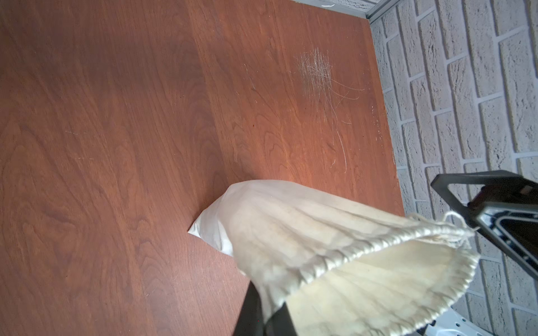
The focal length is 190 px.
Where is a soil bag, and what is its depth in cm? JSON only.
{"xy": [352, 257], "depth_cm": 8.6}
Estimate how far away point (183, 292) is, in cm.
32.0
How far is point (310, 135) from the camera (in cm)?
47.4
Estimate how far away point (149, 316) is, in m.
0.30
